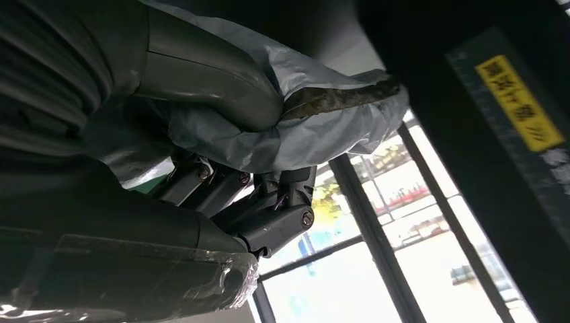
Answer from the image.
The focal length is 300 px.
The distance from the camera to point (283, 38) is 341 millimeters.
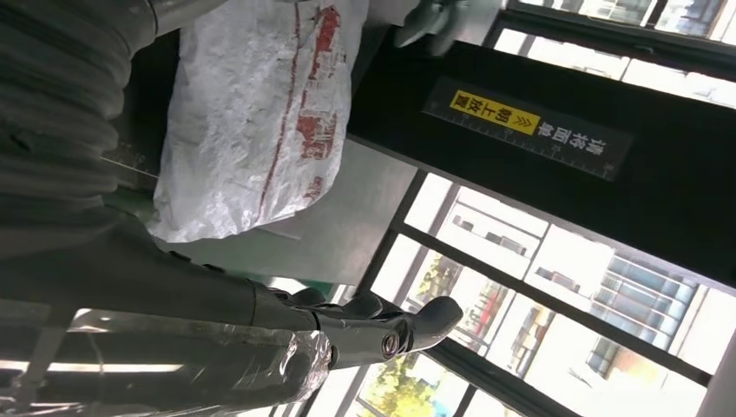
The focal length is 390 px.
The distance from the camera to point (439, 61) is 480 millimeters.
